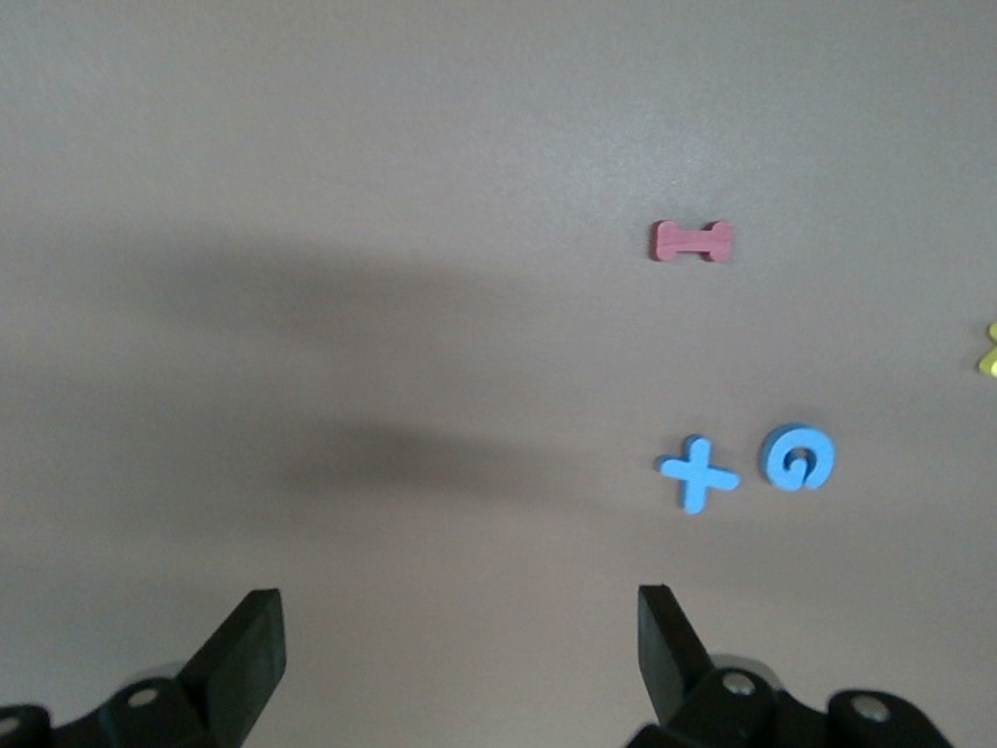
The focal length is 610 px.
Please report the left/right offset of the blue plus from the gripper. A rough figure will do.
The lateral move that lines the hand up with the blue plus is 105 mm to the right.
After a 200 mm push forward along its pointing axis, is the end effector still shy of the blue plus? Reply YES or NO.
NO
